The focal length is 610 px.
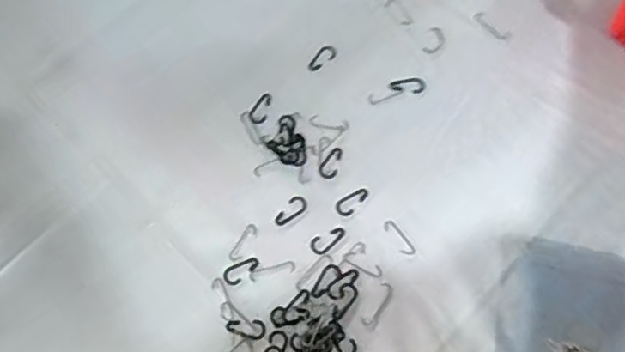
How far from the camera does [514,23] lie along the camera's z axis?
69.2 cm

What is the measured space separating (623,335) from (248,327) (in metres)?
0.338

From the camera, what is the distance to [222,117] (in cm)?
65.3

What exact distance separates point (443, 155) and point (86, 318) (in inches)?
15.24

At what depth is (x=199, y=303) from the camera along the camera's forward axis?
579 millimetres

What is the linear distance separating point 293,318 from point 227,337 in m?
0.064

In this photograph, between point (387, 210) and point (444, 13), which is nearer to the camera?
point (387, 210)

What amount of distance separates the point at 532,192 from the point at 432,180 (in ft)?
0.338

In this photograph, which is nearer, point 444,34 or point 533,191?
point 533,191

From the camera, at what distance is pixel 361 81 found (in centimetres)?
66.6

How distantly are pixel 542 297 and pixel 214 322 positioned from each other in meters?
0.303

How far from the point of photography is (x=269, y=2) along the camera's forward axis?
701mm

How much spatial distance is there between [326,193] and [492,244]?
0.566ft

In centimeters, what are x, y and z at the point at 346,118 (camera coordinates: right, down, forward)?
(3.6, -6.2, 64.8)

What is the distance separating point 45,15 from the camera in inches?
27.68

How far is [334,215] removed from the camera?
2.003 ft

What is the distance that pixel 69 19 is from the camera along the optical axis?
702 millimetres

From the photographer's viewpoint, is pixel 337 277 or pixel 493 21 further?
pixel 493 21

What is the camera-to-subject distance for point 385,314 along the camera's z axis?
0.574 metres

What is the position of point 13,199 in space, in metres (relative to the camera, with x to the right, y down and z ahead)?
(-0.306, 0.024, 0.618)

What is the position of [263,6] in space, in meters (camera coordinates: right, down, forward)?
(-0.056, -0.196, 0.698)
